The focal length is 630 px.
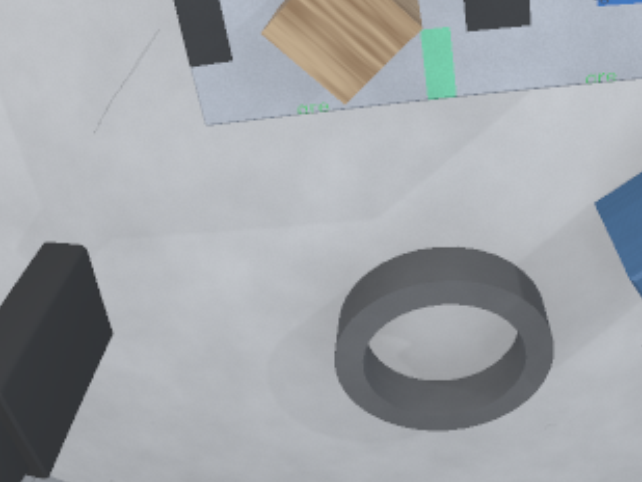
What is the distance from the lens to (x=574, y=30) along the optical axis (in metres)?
0.158

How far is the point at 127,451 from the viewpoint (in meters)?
0.404

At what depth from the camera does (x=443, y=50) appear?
0.167 m

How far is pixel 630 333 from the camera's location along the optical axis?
0.977ft

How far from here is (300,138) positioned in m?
0.252

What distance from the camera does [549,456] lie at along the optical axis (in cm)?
36.3

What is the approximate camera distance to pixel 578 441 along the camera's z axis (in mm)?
353
